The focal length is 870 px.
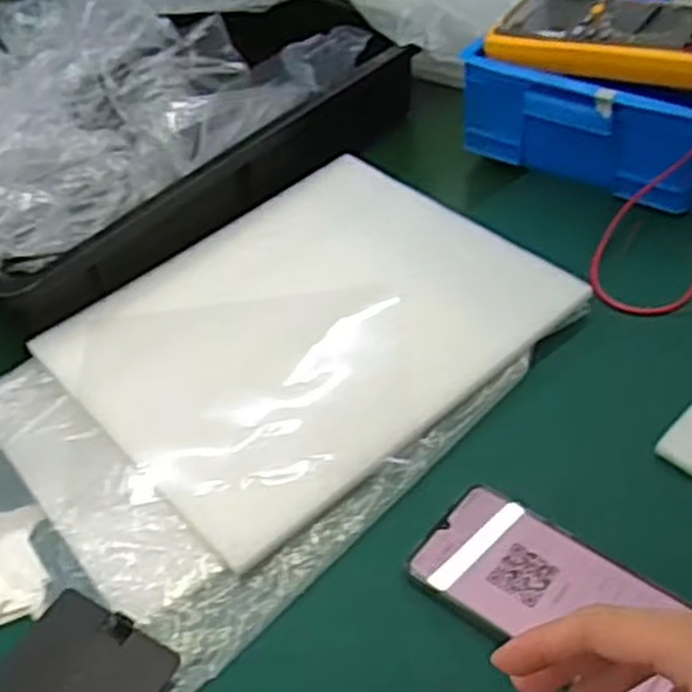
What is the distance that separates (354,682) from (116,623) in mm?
128

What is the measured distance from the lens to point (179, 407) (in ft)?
1.808

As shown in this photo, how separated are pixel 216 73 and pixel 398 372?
0.363m

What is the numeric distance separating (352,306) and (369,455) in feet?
0.412

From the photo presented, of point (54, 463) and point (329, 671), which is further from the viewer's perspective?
point (54, 463)

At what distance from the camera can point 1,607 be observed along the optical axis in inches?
18.33

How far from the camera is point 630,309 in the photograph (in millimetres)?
591

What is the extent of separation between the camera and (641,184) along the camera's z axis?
0.646 m

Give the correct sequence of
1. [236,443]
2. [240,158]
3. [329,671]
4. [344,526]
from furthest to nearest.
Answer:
[240,158]
[236,443]
[344,526]
[329,671]

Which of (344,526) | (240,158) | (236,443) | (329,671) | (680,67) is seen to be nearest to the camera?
(329,671)

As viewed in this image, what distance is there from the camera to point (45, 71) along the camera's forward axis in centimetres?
69.4

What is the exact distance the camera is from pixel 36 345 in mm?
602

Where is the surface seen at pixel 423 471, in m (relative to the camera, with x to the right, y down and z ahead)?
(0.045, 0.073, 0.502)

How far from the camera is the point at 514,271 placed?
597 millimetres

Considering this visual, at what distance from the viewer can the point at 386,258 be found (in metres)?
0.623

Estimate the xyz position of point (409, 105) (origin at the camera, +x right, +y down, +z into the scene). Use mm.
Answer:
(59, -222, 816)

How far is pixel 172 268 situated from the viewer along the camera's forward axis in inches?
25.49

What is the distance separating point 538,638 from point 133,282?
0.435 m

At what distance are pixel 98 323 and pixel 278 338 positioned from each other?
0.130m

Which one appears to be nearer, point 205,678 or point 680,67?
point 205,678

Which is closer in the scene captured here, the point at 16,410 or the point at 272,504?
the point at 272,504

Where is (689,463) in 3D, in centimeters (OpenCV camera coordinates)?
(19.1, 6.6, 48.2)

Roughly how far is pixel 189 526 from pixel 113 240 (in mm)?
232
